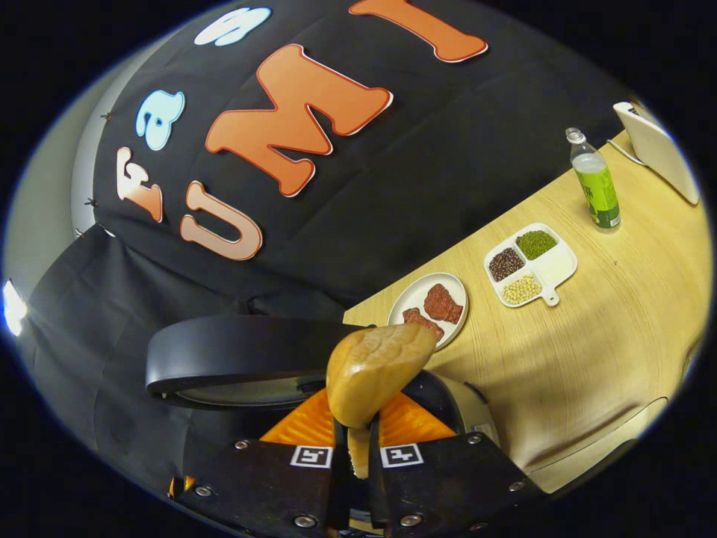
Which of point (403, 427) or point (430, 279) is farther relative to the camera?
point (430, 279)

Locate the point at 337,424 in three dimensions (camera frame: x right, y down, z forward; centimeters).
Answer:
(-0.9, 8.0, 8.6)

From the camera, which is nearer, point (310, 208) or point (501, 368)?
point (501, 368)

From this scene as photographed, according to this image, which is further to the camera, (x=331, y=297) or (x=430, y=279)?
(x=331, y=297)

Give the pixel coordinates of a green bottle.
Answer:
(596, 181)

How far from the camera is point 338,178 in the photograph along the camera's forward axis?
506 mm

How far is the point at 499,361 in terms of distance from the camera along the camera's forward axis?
0.31 metres

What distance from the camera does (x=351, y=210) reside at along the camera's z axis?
56.6cm

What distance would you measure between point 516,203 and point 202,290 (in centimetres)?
109.7

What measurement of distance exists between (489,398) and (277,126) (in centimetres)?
69.5

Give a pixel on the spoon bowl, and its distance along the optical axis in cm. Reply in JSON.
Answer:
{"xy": [375, 370], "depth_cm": 7.8}

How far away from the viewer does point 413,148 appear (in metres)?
0.44

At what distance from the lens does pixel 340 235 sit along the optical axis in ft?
2.05

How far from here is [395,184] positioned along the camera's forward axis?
0.51m

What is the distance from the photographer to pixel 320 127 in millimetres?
411

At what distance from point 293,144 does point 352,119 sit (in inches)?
5.57

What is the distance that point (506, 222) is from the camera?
47.9cm

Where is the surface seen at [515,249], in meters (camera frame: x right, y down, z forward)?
(0.312, -0.044, 0.399)

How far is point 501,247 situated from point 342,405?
1.562ft
